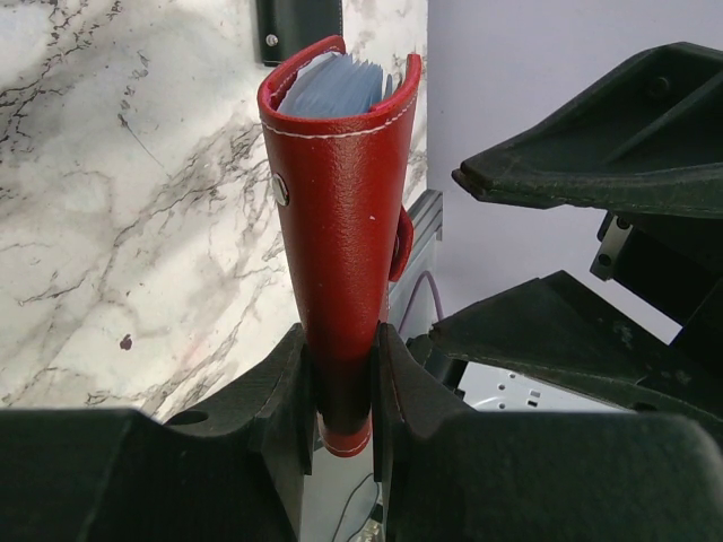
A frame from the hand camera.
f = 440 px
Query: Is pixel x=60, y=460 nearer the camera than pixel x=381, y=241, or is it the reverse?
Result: Pixel x=60, y=460 sits closer.
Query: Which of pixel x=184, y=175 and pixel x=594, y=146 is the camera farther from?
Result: It would be pixel x=184, y=175.
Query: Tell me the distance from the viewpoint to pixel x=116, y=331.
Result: Depth: 0.246 m.
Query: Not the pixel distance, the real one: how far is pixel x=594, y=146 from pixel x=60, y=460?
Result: That's roughly 0.137 m.
